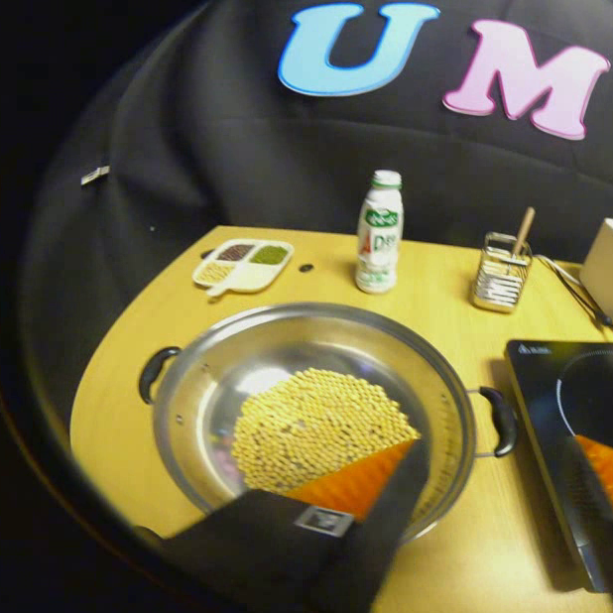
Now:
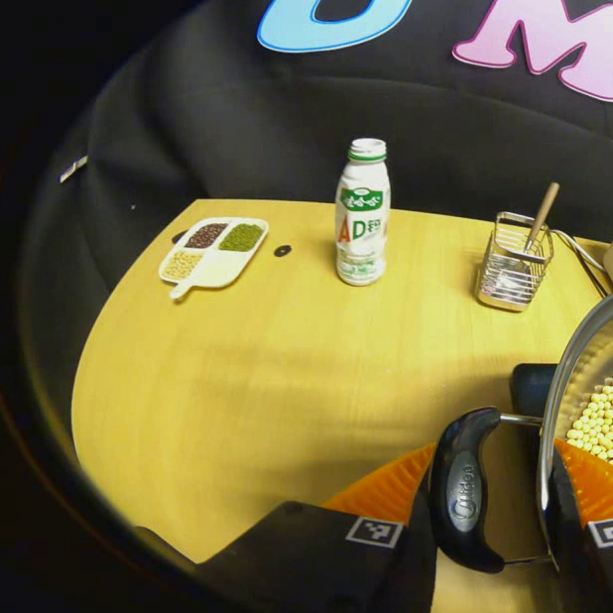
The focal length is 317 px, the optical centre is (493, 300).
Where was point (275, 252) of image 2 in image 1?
[299, 268]
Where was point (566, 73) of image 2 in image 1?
[537, 117]
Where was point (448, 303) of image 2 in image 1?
[450, 309]
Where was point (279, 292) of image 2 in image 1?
[306, 297]
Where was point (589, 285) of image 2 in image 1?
[570, 297]
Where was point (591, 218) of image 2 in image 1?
[567, 244]
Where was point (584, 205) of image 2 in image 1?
[560, 234]
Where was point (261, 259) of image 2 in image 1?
[288, 272]
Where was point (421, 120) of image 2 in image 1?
[419, 163]
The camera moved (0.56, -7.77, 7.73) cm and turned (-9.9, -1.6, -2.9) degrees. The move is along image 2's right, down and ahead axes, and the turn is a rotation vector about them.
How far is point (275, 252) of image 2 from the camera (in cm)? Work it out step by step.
Same point in image 1: (299, 268)
Lens distortion: too large to triangulate
Depth: about 38.7 cm
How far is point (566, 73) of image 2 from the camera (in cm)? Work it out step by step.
Same point in image 1: (537, 117)
Lens distortion: too large to triangulate
Depth: about 44.4 cm
